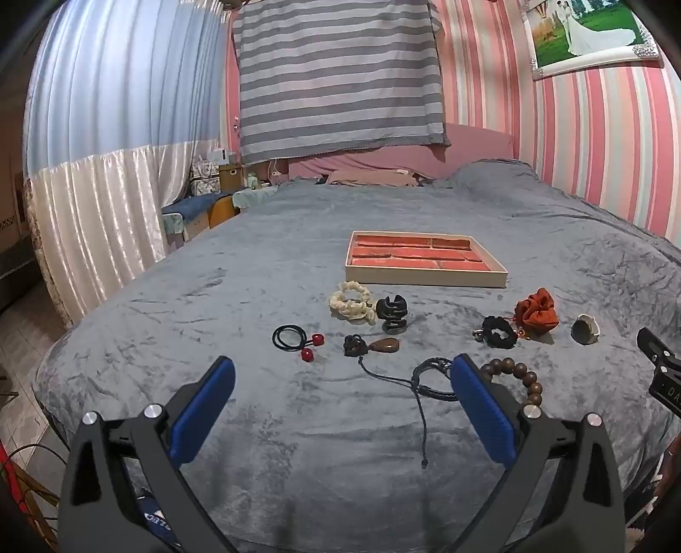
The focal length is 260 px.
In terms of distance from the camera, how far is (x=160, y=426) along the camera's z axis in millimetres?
55

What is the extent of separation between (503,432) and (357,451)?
183 millimetres

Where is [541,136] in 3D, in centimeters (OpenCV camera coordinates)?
(152.1, -108.5, 133.7)

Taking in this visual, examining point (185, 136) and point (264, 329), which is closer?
point (264, 329)

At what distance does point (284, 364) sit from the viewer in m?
0.310

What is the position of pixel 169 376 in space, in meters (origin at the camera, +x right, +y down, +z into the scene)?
(-0.226, 0.128, 0.273)

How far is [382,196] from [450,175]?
3.230 feet

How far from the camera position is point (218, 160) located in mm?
2041

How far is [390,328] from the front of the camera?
36.6cm

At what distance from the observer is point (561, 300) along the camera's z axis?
0.400 meters

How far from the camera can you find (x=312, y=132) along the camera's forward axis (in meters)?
1.908

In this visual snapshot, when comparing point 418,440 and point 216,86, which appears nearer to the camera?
point 418,440

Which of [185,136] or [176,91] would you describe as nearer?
[176,91]

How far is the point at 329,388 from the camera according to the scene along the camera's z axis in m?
0.274

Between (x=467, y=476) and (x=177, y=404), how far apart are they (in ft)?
0.759

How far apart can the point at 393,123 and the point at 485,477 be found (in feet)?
7.269

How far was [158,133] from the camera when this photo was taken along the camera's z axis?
4.569 feet
